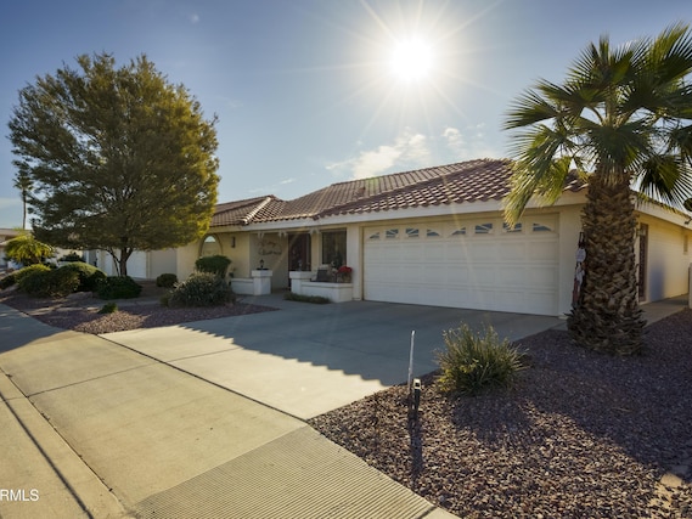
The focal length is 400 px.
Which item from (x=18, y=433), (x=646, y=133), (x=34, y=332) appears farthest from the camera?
(x=34, y=332)

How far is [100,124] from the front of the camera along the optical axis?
48.0 ft

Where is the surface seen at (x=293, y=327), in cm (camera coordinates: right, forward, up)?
(-119, 905, -155)

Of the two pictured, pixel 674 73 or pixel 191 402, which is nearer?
pixel 191 402

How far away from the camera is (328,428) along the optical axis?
3896mm

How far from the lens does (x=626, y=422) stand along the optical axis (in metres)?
3.99

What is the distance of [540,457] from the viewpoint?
330 centimetres

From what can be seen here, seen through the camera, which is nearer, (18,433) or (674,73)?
(18,433)

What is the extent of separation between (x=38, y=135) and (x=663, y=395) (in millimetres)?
18718

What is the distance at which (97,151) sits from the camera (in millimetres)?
14886

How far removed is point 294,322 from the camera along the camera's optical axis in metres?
9.65

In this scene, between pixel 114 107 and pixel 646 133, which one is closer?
pixel 646 133

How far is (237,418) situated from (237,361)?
2227 millimetres

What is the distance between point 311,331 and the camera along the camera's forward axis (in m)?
8.59

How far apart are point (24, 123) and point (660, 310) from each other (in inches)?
842

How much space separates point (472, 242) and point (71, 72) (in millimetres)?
15437

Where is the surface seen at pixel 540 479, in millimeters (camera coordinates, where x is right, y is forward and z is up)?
(1438, 2985, -1631)

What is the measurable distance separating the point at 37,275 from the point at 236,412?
50.2 feet

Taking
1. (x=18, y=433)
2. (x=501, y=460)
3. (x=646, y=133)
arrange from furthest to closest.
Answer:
(x=646, y=133) > (x=18, y=433) > (x=501, y=460)

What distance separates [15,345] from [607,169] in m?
10.8

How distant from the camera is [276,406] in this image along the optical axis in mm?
4469

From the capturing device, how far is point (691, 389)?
5038 mm

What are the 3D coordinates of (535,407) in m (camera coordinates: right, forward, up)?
(2.00, 4.26, -1.57)
